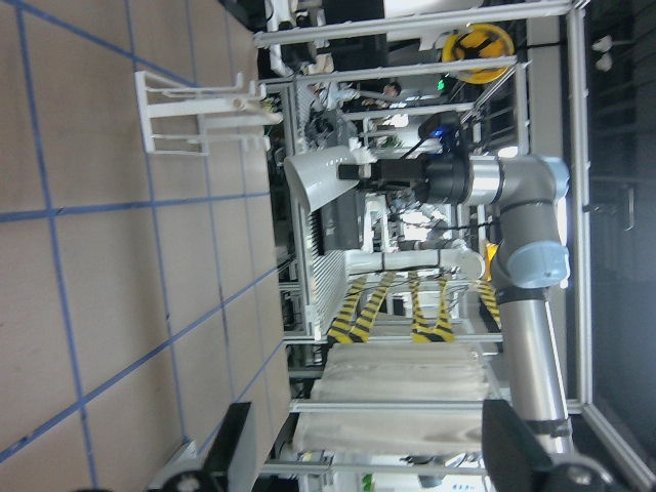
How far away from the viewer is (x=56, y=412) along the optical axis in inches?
21.74

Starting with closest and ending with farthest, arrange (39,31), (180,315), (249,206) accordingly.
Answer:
(39,31) → (180,315) → (249,206)

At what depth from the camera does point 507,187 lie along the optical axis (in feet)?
2.10

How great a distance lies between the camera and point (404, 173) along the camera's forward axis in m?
0.63

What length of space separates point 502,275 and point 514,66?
5.065 feet

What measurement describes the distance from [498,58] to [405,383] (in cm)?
149.3

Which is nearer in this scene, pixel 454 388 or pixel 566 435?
pixel 566 435

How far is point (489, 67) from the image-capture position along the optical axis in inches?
74.51

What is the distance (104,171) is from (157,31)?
32.1cm

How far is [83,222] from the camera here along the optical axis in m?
0.61

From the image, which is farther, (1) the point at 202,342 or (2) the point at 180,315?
(1) the point at 202,342

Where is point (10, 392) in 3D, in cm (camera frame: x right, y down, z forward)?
(-33.1, 14.9, 49.0)

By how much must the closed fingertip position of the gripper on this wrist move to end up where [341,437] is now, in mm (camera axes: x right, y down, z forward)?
(35, 763, 1901)

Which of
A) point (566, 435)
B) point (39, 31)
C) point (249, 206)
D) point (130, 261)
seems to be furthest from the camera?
point (249, 206)

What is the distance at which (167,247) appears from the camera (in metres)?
0.83

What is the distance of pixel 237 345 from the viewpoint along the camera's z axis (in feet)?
3.74

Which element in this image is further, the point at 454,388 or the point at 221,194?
the point at 454,388

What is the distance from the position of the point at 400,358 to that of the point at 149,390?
1.84 meters

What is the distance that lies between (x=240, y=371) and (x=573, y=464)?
1.10 meters

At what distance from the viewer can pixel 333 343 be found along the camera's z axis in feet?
7.92

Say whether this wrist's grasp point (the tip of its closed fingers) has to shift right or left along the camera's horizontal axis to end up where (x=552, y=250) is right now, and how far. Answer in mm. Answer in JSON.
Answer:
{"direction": "right", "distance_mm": 278}

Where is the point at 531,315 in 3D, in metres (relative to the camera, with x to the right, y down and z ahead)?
(0.285, 0.096, 0.675)

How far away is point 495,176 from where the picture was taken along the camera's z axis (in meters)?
0.64

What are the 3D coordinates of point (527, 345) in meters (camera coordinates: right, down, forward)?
(0.279, 0.139, 0.674)

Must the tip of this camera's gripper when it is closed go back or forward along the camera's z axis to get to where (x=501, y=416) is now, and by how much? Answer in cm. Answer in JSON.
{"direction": "back", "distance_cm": 2.5}

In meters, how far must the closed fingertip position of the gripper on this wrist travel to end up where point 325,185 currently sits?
0.51

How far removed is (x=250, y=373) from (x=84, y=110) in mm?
788
